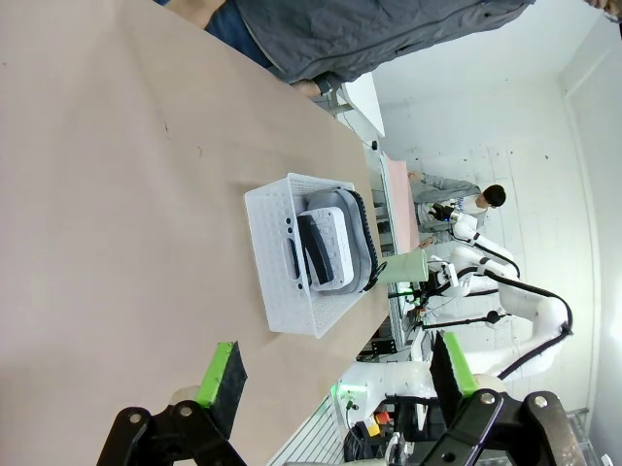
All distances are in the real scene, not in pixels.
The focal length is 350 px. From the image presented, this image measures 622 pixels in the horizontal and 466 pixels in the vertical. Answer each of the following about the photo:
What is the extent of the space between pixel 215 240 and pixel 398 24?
473 millimetres

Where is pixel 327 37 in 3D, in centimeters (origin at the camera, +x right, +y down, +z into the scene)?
(2.8, -34.8, 54.2)

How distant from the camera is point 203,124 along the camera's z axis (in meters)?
0.41

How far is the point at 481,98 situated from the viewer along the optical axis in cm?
316.7

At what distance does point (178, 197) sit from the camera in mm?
353

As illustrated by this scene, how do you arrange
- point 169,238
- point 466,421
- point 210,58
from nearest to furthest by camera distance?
1. point 466,421
2. point 169,238
3. point 210,58

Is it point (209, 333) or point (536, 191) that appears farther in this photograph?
point (536, 191)

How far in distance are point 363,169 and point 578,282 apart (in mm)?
3143

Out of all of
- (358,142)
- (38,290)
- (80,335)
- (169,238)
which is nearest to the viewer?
(38,290)

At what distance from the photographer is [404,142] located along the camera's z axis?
11.649ft

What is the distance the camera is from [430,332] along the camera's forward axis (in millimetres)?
2467

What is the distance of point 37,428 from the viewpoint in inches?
6.62

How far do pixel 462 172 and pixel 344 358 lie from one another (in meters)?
3.11

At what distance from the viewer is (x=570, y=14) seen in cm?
169.8

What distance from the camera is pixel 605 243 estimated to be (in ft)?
8.32

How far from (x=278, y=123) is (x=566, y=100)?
3.62 meters

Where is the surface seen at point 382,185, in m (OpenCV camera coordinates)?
(0.405, -0.298, 1.961)

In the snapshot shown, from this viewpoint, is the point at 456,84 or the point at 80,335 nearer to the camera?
the point at 80,335

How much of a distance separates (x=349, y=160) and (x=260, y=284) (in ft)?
1.99

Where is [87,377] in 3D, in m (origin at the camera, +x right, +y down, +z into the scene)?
(-0.175, 0.109, 0.223)

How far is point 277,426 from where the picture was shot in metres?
0.45

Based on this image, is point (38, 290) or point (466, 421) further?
point (38, 290)

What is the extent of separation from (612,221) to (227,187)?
3.48 meters
